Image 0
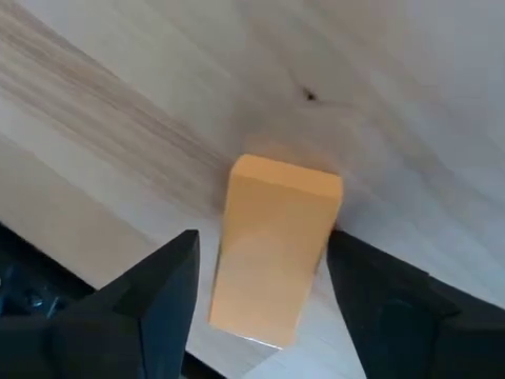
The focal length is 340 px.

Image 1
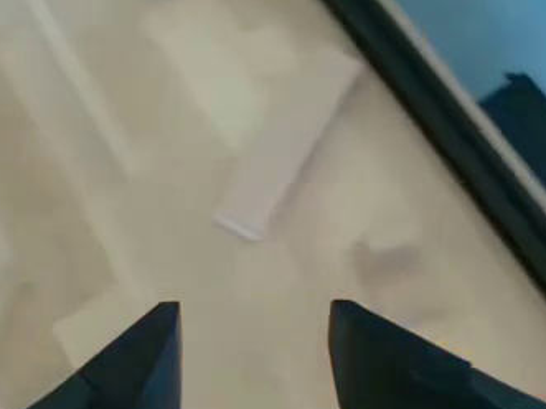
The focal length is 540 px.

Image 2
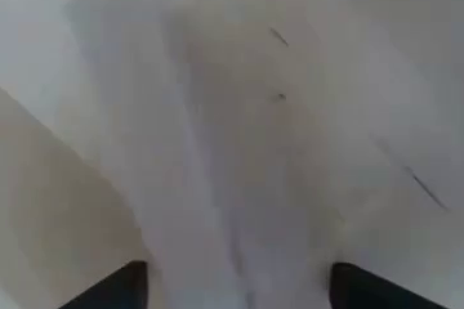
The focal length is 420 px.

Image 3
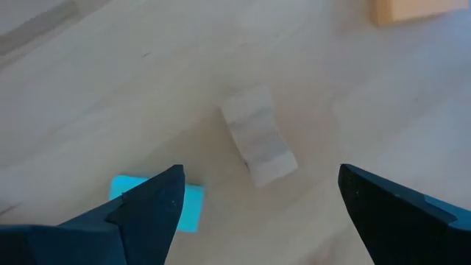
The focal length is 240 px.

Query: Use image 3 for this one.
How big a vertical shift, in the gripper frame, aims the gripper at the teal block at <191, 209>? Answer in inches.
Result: down 2.0 in
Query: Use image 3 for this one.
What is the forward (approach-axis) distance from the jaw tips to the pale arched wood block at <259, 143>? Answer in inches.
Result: around 2.7 in
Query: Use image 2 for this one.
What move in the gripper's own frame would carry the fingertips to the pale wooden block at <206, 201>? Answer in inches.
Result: left 0.4 in; up 0.9 in; forward 0.2 in
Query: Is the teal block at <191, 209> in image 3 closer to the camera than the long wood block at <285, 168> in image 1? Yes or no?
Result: yes
